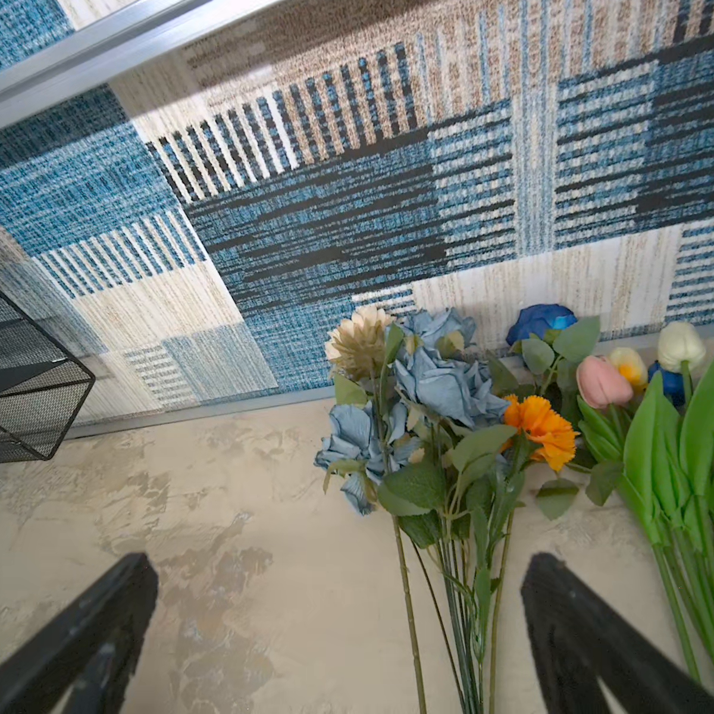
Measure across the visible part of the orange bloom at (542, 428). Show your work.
True span ≈ 6.6 cm
Edges: (512, 396), (570, 459)
Span in the image = sqrt((570 - 512)^2 + (459 - 396)^2) = 86 px
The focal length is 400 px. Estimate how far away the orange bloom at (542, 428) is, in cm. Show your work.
Distance = focal length * true span / span in the image = 400 * 6.6 / 86 = 30.7 cm
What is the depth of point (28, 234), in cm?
45.7
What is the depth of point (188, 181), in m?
0.40
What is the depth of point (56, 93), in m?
0.31
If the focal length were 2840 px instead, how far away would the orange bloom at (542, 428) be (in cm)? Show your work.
Distance = focal length * true span / span in the image = 2840 * 6.6 / 86 = 218.0 cm
